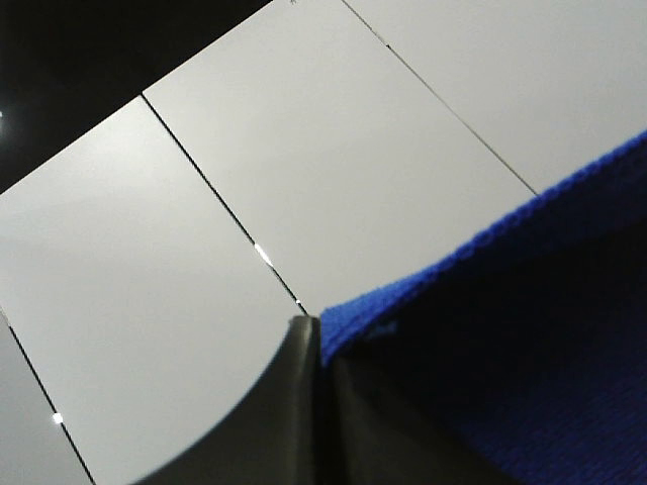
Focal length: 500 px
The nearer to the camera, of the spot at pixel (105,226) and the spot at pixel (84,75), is the spot at pixel (105,226).
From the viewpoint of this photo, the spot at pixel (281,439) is 0.07m away.
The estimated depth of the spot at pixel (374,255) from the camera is 0.81m.
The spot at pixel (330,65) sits 0.91m from the camera.
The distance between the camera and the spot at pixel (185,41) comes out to 2.58m.
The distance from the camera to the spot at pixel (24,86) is 2.61m.
